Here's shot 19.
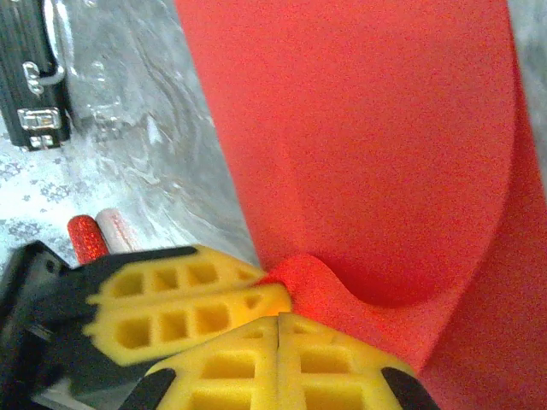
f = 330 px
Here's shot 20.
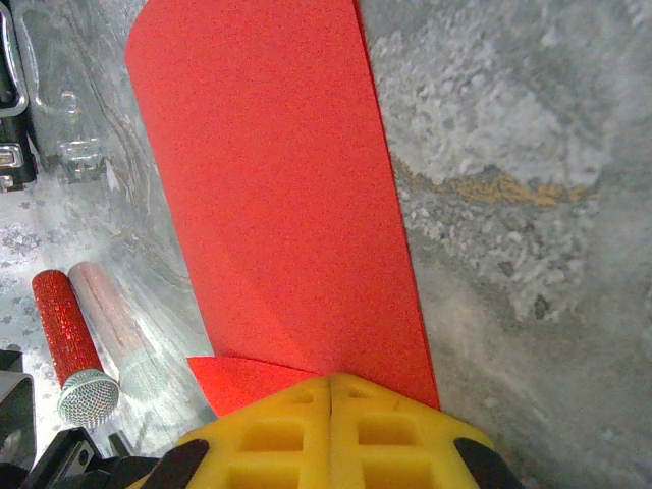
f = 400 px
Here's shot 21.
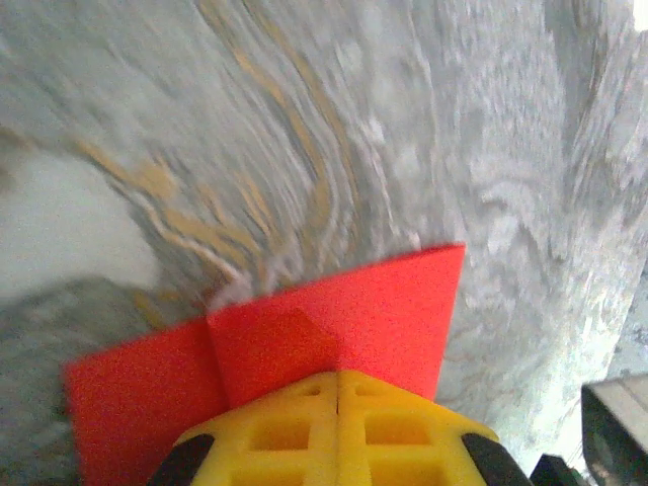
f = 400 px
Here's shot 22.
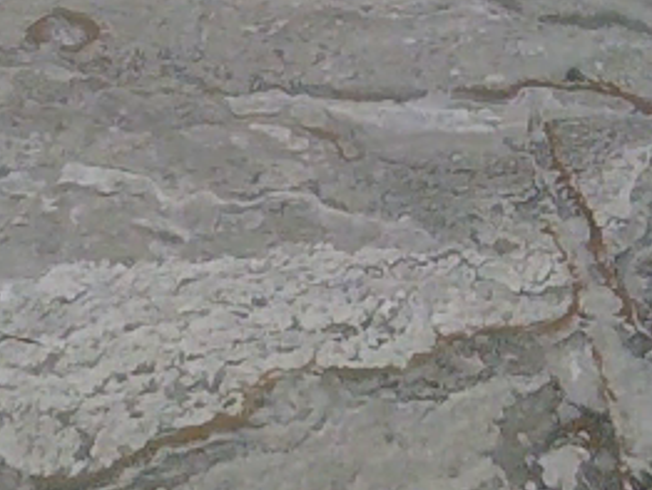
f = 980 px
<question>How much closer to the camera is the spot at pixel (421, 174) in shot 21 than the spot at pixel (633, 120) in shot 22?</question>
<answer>10 centimetres</answer>
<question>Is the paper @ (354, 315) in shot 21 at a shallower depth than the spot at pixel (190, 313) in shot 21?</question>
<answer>no</answer>
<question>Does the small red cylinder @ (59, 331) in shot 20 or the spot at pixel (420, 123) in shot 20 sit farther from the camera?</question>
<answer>the small red cylinder @ (59, 331) in shot 20</answer>
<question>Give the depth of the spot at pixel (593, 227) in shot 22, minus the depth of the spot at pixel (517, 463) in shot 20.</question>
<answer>12 centimetres</answer>
